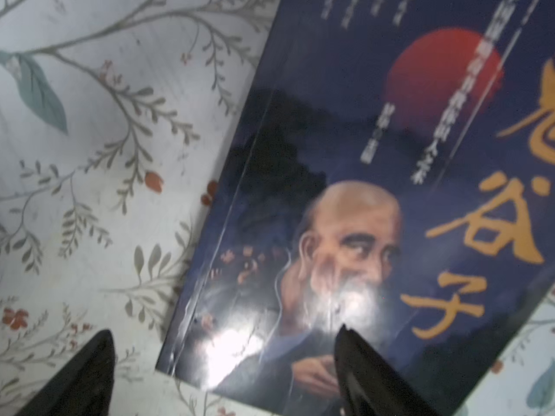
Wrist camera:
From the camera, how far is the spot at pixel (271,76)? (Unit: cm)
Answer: Approximately 11.1 centimetres.
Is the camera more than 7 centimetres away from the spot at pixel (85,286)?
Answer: Yes
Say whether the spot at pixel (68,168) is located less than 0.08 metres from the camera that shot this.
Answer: No
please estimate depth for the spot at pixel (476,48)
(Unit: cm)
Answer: The spot at pixel (476,48) sits about 11.5 centimetres away.
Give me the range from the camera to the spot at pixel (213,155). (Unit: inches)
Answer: Roughly 5.0 inches.
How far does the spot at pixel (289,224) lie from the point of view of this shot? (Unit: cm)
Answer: Estimated at 12.9 centimetres.
